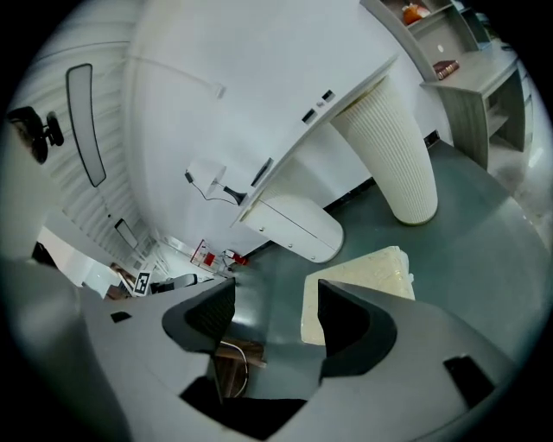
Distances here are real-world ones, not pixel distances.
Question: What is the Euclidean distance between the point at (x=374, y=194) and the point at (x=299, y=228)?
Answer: 61.4 cm

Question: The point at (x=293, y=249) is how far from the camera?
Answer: 83.4 cm

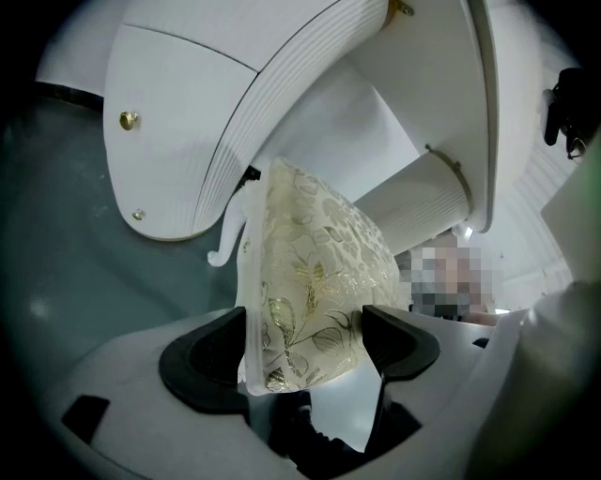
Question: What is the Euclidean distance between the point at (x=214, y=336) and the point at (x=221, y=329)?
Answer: 0.5 cm

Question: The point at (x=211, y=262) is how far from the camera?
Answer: 33.2 cm

